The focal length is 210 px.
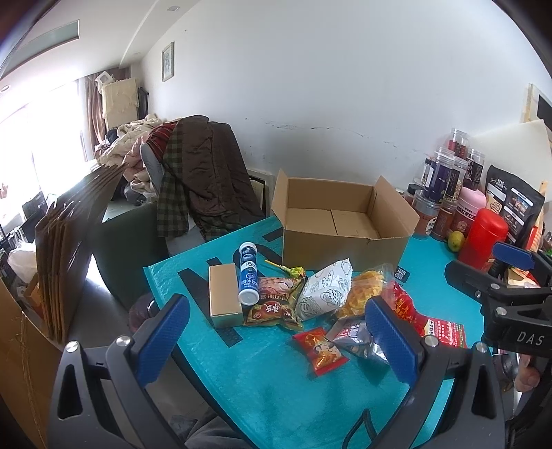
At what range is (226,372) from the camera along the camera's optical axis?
22.2 centimetres

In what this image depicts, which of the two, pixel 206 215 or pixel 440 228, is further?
pixel 206 215

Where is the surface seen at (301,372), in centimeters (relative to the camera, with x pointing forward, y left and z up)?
(22.9, -3.3, -17.7)

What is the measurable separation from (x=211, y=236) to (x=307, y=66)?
82.2cm

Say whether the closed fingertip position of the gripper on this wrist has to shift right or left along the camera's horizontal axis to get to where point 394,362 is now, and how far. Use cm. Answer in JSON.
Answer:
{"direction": "right", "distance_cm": 5.1}

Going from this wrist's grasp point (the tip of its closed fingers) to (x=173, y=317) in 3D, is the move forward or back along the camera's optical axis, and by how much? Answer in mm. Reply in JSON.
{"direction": "back", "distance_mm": 42}

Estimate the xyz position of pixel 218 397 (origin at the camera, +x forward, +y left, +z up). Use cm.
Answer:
(19.2, 6.8, -19.6)

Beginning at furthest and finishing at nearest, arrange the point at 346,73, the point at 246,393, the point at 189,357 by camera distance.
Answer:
the point at 346,73, the point at 189,357, the point at 246,393

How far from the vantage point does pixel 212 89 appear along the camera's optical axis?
1.094 metres

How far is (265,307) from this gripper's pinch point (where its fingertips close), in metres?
0.163

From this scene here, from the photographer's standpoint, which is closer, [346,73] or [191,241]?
[346,73]

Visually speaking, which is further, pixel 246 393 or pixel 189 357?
pixel 189 357

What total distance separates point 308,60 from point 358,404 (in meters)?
1.008

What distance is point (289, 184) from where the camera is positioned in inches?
20.79

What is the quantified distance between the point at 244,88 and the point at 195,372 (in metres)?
1.182

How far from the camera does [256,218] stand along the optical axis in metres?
1.017

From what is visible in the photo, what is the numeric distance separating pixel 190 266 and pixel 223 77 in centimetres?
116.9

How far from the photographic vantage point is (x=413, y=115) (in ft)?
1.612

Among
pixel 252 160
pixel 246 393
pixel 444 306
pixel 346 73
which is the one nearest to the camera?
pixel 246 393

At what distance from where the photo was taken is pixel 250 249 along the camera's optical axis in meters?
0.381

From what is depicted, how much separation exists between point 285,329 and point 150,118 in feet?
8.455

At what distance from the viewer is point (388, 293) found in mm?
247

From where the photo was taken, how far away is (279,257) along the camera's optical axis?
1.356 feet

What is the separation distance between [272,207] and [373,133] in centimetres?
55.0

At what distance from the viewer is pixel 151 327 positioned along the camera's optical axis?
73 mm

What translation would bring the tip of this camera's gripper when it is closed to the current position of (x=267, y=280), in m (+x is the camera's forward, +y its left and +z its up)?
(0.184, 0.012, -0.036)

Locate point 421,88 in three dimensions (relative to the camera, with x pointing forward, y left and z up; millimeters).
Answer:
(423, -455, 451)
